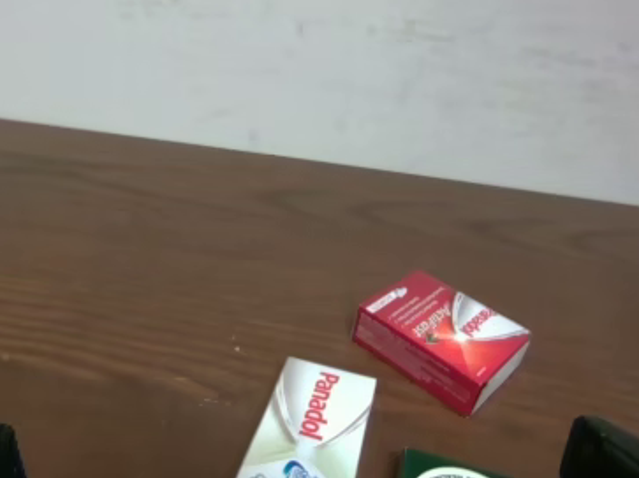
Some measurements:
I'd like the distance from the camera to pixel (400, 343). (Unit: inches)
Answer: Around 14 inches.
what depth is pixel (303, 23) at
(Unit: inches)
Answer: Around 21 inches.
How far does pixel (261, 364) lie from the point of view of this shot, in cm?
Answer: Around 34 centimetres.
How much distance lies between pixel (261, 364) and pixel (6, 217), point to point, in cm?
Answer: Around 25 centimetres.
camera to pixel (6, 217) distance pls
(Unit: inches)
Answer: Around 17 inches.
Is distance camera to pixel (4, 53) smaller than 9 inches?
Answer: Nope.
